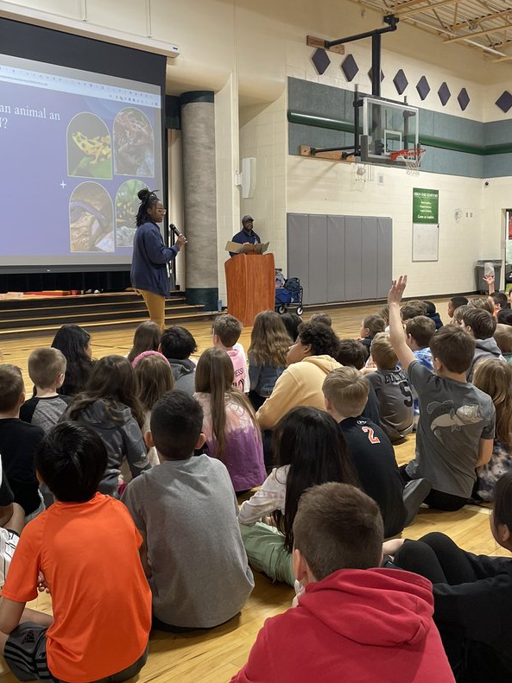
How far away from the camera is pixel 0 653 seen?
75.3 inches

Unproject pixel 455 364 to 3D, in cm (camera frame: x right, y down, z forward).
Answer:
(82, 9, 301)

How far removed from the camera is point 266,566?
2528mm

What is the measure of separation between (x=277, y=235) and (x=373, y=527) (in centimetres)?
1064

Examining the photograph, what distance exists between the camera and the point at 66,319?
30.0 feet

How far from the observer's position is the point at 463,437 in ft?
10.1

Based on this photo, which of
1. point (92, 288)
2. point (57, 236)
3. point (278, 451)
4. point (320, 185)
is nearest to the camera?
point (278, 451)

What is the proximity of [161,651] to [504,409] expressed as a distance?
1.94m

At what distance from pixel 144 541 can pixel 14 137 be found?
6859 mm

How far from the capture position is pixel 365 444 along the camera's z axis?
238 cm

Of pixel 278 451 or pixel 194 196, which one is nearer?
pixel 278 451

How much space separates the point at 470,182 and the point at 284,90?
6465 mm

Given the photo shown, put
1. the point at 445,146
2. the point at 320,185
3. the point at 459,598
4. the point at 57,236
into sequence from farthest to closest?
the point at 445,146
the point at 320,185
the point at 57,236
the point at 459,598

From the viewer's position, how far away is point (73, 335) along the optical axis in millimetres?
3469

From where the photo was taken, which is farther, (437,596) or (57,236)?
(57,236)

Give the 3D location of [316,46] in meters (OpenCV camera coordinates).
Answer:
(1.01, -4.99, 12.15)

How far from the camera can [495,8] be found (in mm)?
13432

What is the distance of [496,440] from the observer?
131 inches

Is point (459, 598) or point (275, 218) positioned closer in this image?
point (459, 598)

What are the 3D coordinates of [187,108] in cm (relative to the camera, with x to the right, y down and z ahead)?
(-103, -349, 1068)

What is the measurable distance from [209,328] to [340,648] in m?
8.58

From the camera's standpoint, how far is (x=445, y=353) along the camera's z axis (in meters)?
2.99

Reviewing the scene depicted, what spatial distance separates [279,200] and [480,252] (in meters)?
7.12
